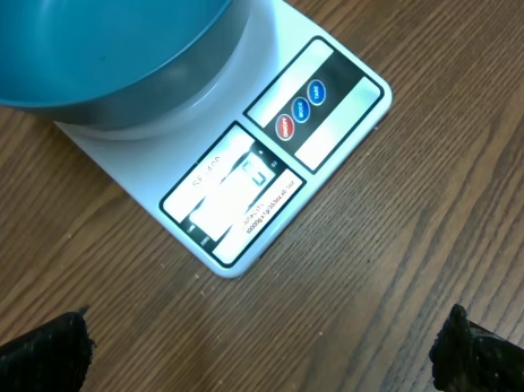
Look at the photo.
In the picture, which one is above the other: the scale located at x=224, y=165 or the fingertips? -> the scale located at x=224, y=165
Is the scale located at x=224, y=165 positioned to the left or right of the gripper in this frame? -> left
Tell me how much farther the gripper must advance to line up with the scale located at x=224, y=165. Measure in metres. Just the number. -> 0.129
